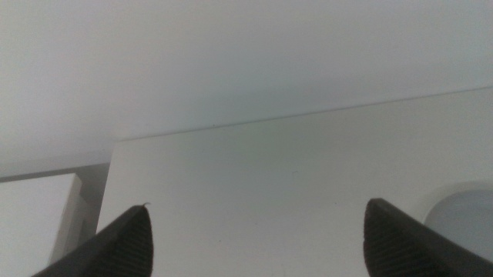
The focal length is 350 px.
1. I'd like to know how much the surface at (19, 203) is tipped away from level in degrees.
around 0 degrees
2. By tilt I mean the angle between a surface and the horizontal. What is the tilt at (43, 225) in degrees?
around 3 degrees
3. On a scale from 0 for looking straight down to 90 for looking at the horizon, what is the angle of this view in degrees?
around 42 degrees
